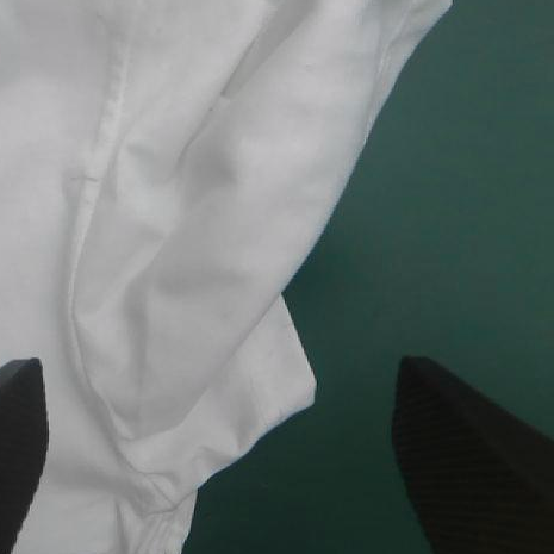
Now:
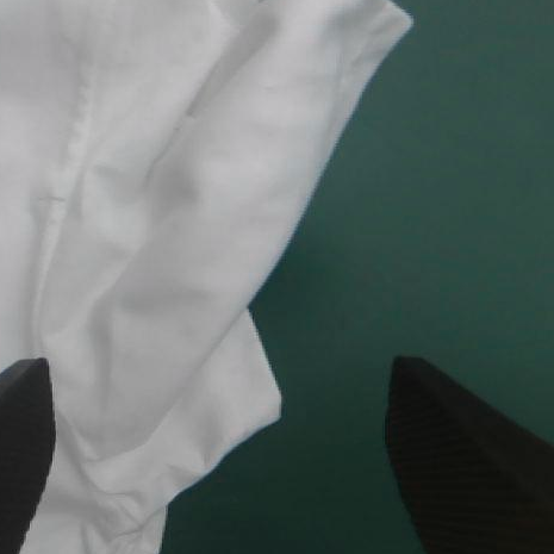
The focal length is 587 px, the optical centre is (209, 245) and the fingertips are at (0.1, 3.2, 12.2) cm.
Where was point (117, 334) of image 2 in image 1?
[152, 315]
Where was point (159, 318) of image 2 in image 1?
[194, 300]
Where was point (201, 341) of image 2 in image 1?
[237, 323]
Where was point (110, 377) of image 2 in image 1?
[145, 357]
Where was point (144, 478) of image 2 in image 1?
[179, 459]
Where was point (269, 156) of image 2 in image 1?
[308, 137]
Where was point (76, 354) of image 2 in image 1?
[111, 334]
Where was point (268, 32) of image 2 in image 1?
[307, 9]
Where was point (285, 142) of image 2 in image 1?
[324, 122]
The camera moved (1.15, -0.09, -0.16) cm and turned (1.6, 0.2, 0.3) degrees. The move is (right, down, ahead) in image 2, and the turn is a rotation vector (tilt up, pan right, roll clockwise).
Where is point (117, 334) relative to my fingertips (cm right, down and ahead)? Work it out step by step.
Match in image 1: (152, 315)
Lens distortion: small
Without the rotation = (152, 315) rotated by (-1.6, -0.2, -0.3) degrees = (150, 332)
Shift in x = 150 - 117 = 33 px
Pixels from centre = 150 - 209 = -59 px
Depth = (focal length · move right - pixels from centre · move ahead) / shift = (587 · 1.15 - (-59) · (-0.16)) / 33 = (675.05 - 9.44) / 33 = 665.61 / 33 = 20.2 cm
Right of the camera = (x - centre x) · depth / focal length = (117 - 209) · 20.2 / 587 = -3.2 cm
Down from the camera = (y - centre y) · depth / focal length = (334 - 245) · 20.2 / 587 = 3.1 cm
Offset = (right, down, depth) - fingertips = (-3.2, 3.1, 20.2) - (0.1, 3.2, 12.2) = (-3.3, -0.1, 8.0) cm
If I closed now, would that point be between the fingertips? no
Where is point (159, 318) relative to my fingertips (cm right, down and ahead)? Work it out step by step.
Match in image 1: (194, 300)
Lens distortion: small
Without the rotation = (194, 300) rotated by (-1.6, -0.2, -0.3) degrees = (192, 317)
Shift in x = 192 - 159 = 33 px
Pixels from centre = 192 - 209 = -17 px
Depth = (focal length · move right - pixels from centre · move ahead) / shift = (587 · 1.15 - (-17) · (-0.16)) / 33 = (675.05 - 2.72) / 33 = 672.33 / 33 = 20.4 cm
Right of the camera = (x - centre x) · depth / focal length = (159 - 209) · 20.4 / 587 = -1.7 cm
Down from the camera = (y - centre y) · depth / focal length = (318 - 245) · 20.4 / 587 = 2.5 cm
Offset = (right, down, depth) - fingertips = (-1.7, 2.5, 20.4) - (0.1, 3.2, 12.2) = (-1.8, -0.7, 8.2) cm
If I closed now, would that point be between the fingertips? no
